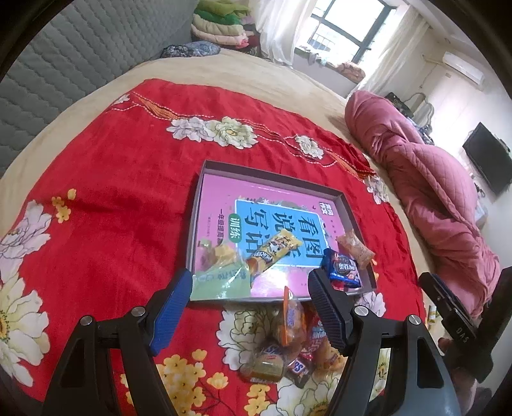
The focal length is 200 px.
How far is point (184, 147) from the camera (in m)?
0.352
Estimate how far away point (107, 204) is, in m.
0.228
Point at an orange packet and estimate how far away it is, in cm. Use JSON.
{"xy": [355, 244], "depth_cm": 32.3}
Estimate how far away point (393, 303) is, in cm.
30.3
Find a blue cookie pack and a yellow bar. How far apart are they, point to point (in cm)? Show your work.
Blue cookie pack: at (344, 268), depth ≈ 28.8 cm
Yellow bar: at (275, 248), depth ≈ 26.6 cm
Offset in the image plane ≈ 12.3 cm
Depth offset = 28.8 - 26.6 = 2.2 cm
Distance = sqrt(offset in the image plane^2 + depth offset^2) = sqrt(12.3^2 + 2.2^2) = 12.5 cm
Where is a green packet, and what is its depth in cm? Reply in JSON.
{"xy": [221, 282], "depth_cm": 20.8}
